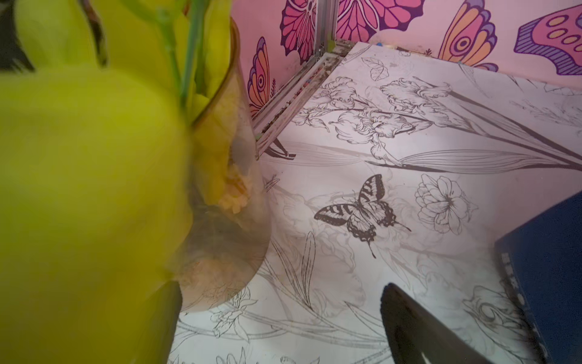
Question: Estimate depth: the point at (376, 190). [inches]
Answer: The point at (376, 190) sits about 9.0 inches away.

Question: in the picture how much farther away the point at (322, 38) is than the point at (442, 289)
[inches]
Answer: I'd say 9.6 inches.

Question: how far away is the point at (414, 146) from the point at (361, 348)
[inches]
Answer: About 8.5 inches, straight-line.

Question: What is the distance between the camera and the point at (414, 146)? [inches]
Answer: About 10.0 inches.

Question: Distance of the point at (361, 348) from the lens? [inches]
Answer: Approximately 6.2 inches.

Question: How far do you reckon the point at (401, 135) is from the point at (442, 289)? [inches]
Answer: That's roughly 6.7 inches.

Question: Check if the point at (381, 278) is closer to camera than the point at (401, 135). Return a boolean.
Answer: true

